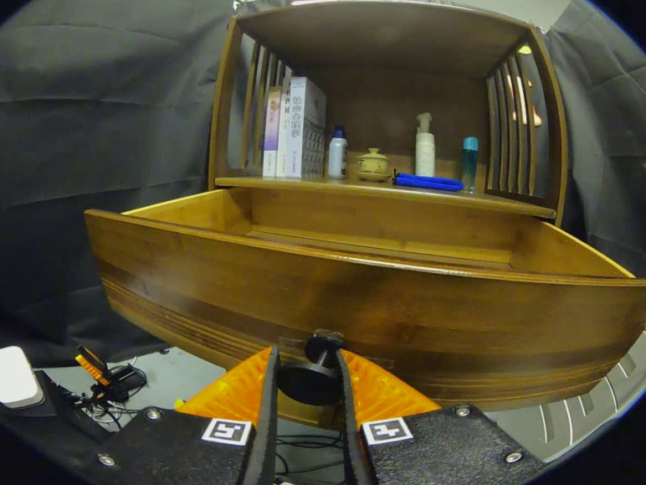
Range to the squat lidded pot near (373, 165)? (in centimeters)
Roughly 54.7cm

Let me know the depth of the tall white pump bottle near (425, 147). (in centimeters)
Roughly 54.8cm

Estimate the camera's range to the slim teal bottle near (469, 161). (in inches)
Roughly 20.5in

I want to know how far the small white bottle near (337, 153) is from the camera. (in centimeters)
Roughly 55.2cm

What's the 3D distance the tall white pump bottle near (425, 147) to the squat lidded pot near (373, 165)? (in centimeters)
Roughly 13.7cm

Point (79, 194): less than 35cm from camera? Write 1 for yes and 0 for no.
0

